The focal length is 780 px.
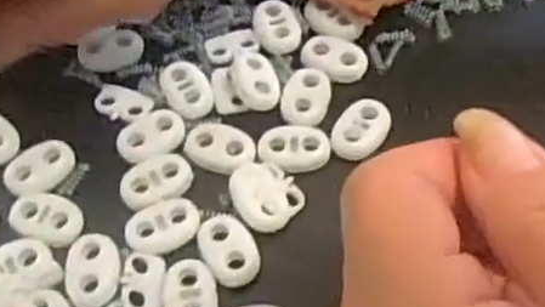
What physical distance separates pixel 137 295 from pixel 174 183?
37 mm

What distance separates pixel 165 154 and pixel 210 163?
15 mm

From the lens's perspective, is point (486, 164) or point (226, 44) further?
point (226, 44)

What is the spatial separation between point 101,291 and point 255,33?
0.106 meters

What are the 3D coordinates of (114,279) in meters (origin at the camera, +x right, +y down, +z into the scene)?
(-0.045, 0.036, 0.222)

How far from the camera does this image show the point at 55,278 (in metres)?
0.225

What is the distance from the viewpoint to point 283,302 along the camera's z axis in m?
0.226

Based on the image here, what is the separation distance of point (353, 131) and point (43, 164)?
0.322 feet

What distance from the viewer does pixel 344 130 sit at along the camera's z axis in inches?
9.74

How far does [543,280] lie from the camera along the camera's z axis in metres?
0.147

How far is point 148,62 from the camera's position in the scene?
0.267 meters

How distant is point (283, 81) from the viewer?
0.261 meters

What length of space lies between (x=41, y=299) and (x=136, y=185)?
0.044 m

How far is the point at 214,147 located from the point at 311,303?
0.188 feet

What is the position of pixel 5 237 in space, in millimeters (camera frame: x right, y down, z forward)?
(-80, 25, 233)

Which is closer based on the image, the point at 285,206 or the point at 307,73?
the point at 285,206

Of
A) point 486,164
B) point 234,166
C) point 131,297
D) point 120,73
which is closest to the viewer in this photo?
point 486,164

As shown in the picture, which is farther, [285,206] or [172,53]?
[172,53]

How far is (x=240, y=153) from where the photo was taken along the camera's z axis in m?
0.243

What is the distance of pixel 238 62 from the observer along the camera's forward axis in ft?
0.856

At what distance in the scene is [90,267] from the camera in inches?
8.80

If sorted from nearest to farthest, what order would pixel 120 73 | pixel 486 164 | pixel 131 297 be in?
pixel 486 164, pixel 131 297, pixel 120 73

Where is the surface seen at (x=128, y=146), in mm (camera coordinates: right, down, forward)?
(-46, -2, 247)
